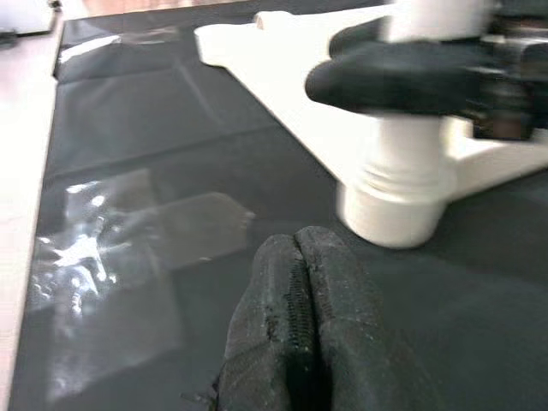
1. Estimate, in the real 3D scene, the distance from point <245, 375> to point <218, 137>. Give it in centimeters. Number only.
27.0
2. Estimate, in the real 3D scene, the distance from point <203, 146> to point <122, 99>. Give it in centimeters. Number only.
13.3
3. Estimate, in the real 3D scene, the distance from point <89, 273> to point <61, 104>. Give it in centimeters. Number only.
23.1
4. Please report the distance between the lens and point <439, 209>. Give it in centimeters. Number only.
18.9
